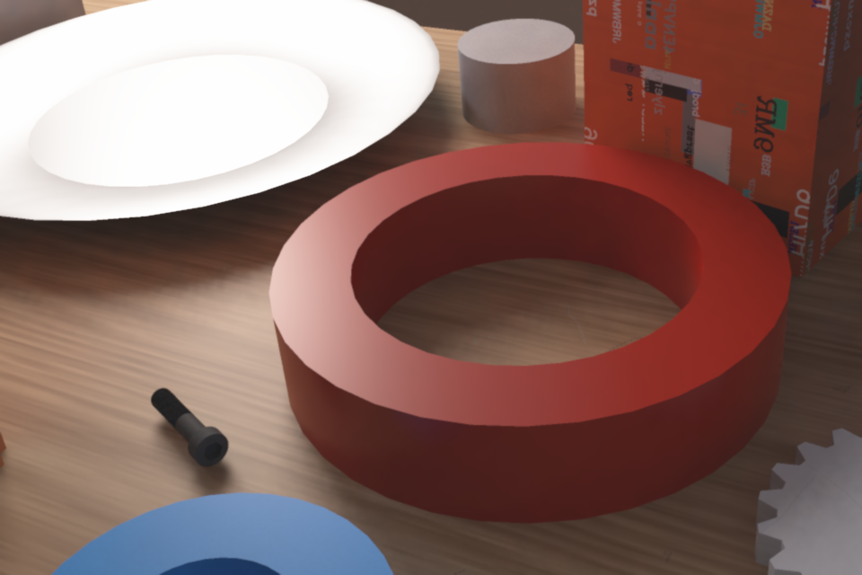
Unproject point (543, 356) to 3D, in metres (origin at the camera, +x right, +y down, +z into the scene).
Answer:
(0.025, 0.016, 0.264)

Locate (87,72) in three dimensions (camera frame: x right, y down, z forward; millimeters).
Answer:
(-122, -76, 413)

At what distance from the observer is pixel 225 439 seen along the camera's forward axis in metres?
0.241

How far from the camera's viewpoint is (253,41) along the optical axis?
42.3 centimetres

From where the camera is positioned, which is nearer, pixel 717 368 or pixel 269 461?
pixel 717 368

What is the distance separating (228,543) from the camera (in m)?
0.197

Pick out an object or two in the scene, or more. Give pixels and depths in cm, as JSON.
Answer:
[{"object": "plate", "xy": [198, 101], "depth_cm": 38.9}, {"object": "cylinder", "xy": [517, 75], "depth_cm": 34.7}]

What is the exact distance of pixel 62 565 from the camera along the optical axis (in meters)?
0.196

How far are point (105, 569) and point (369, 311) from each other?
0.098 metres

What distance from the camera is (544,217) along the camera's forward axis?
0.291 m

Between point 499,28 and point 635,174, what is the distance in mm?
108

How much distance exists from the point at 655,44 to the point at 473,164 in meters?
0.053

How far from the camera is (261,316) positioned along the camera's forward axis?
287mm

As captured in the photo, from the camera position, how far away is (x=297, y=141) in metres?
0.354

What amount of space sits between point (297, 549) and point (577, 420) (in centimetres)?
5.4

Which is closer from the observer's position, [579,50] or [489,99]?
[489,99]

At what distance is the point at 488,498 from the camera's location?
0.718ft

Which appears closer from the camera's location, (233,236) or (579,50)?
(233,236)
